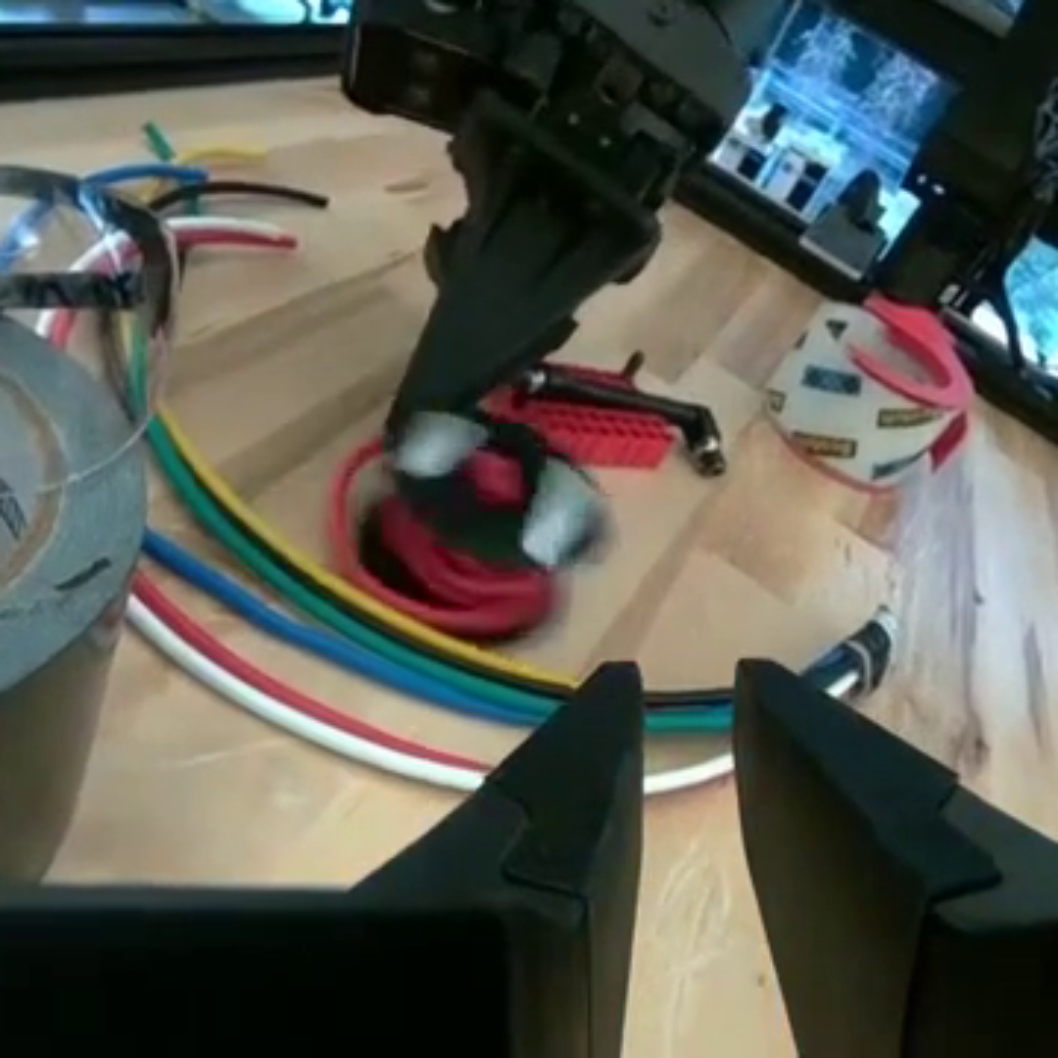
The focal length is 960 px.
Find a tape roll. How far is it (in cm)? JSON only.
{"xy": [868, 392], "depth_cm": 43.1}
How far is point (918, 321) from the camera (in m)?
0.51
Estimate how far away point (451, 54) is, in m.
0.27
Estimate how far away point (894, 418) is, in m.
0.43
